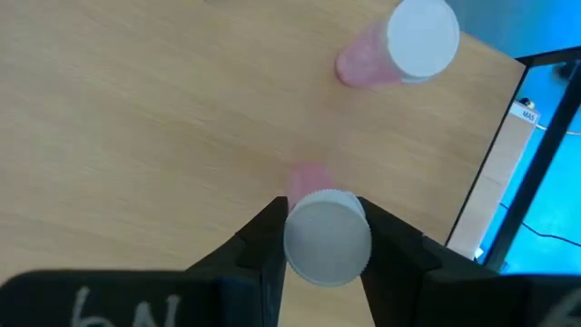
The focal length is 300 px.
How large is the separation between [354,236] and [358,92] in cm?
9.8

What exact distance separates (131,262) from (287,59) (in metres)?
0.13

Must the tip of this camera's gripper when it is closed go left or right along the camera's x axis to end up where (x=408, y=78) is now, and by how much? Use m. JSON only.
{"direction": "right", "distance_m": 0.030}

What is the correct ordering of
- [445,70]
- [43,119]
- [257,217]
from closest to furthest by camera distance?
[257,217] → [43,119] → [445,70]

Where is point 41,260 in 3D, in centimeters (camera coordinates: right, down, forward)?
(-12.2, 4.8, 14.4)

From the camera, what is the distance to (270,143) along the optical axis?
155mm

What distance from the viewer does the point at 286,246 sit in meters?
0.08

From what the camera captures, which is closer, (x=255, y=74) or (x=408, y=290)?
(x=408, y=290)

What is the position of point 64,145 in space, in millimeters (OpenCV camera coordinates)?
(-107, -8, 138)

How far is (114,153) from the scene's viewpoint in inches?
5.61

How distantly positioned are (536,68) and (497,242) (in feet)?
0.36

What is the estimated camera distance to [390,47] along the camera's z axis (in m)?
0.10

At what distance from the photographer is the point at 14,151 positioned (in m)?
0.14

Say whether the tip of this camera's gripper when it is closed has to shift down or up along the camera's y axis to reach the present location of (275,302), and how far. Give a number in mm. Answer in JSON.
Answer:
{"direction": "down", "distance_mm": 23}

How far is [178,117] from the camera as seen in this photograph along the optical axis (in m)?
0.14

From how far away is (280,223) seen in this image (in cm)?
8.4

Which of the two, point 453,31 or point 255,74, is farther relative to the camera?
point 255,74

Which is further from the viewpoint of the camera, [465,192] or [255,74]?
[465,192]

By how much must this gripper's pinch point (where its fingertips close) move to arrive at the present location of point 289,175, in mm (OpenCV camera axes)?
(-10, -11, 50)

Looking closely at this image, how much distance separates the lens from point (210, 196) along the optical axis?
0.15 m

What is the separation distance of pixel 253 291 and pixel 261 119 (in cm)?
10.8

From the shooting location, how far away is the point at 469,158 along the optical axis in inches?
6.95

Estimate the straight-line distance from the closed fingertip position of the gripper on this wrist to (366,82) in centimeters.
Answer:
7.0

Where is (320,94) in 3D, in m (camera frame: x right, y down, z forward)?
(0.017, -0.036, 0.155)

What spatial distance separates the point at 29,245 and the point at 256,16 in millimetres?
157

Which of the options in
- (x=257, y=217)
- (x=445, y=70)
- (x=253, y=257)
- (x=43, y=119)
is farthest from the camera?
(x=445, y=70)

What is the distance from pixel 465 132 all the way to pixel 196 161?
0.15 meters
